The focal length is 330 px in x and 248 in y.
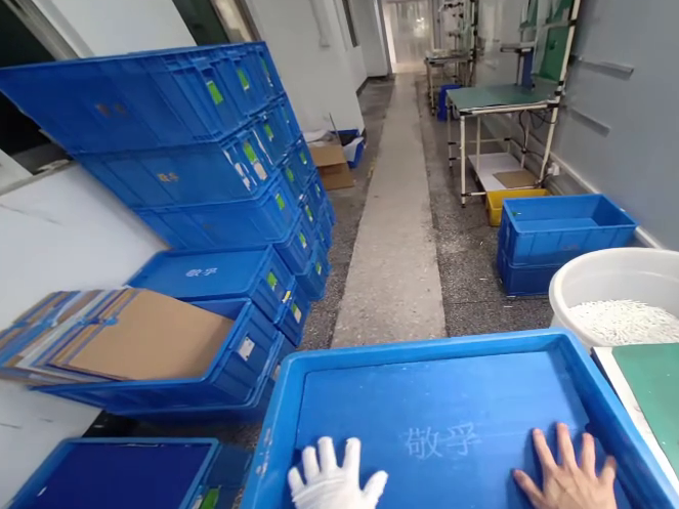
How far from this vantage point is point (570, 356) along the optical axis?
49.7 centimetres

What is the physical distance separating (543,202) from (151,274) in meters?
1.851

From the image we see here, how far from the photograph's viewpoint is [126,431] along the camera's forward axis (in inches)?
61.78

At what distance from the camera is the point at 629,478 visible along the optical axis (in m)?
0.332

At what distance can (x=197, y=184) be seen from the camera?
4.753 feet

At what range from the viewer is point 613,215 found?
1.457 meters

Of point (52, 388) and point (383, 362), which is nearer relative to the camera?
point (383, 362)

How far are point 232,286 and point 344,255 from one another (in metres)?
1.013

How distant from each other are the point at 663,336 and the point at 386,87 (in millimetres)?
8903

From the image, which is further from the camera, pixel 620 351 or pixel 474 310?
pixel 474 310

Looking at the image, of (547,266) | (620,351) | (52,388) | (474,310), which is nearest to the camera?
(620,351)

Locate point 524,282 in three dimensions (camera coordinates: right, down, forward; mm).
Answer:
(964, 186, 1558)

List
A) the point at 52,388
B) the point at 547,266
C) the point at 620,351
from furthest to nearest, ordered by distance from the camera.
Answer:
the point at 547,266 > the point at 52,388 > the point at 620,351

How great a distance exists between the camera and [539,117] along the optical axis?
7.033 ft

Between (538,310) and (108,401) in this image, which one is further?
(538,310)

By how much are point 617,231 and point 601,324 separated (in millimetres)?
601

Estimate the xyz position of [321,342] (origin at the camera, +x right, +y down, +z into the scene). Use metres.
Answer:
(-0.091, 0.594, 1.698)

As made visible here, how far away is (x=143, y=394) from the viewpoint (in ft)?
4.025

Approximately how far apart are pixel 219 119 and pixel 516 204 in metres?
1.293

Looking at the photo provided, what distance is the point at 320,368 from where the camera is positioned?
0.616 meters

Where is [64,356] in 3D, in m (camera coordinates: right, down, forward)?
(-0.738, 0.390, 1.103)

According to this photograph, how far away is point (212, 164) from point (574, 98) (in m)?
1.993

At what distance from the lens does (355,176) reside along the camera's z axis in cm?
340.4
